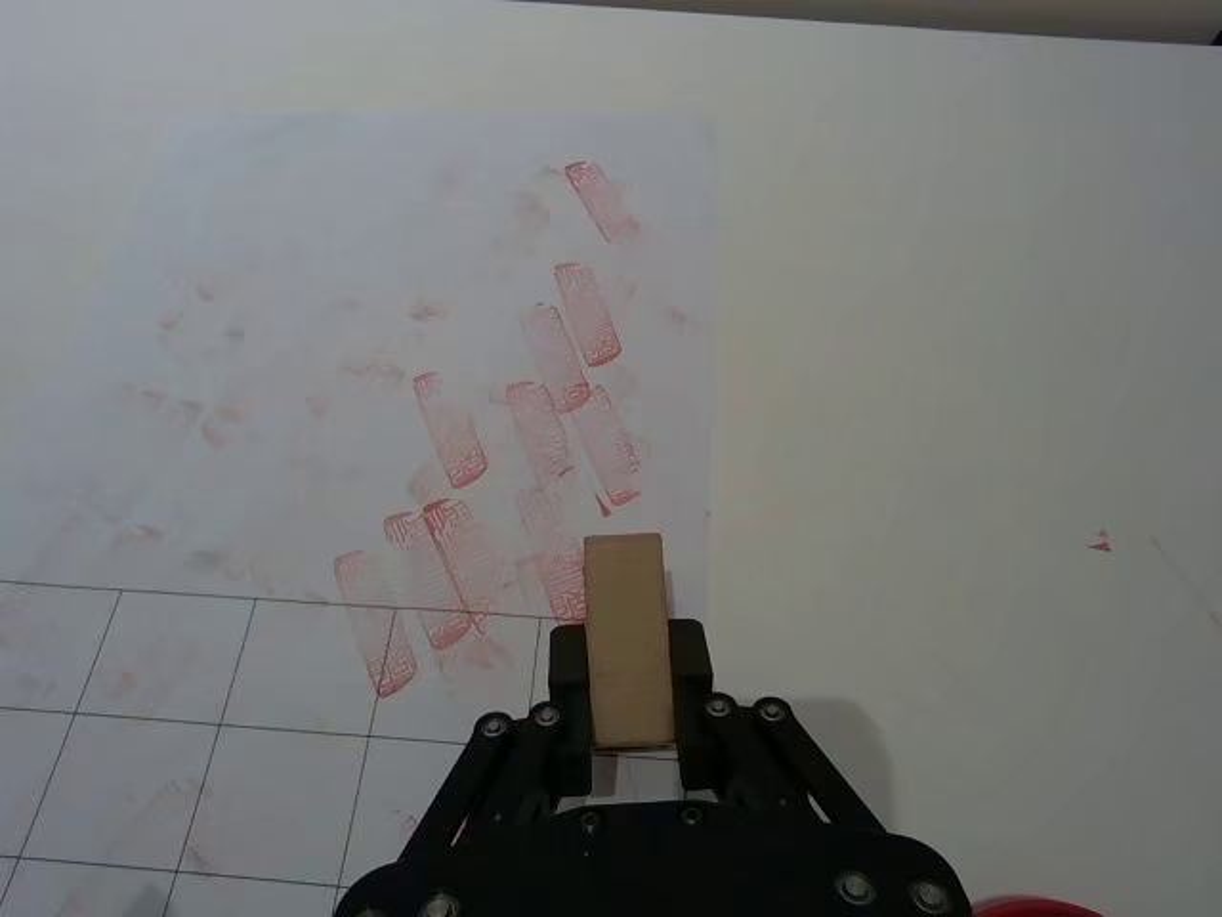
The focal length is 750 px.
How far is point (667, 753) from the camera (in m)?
0.164
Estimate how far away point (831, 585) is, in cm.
17.2
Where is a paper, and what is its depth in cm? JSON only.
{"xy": [396, 358], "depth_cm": 19.8}
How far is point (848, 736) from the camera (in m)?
0.161
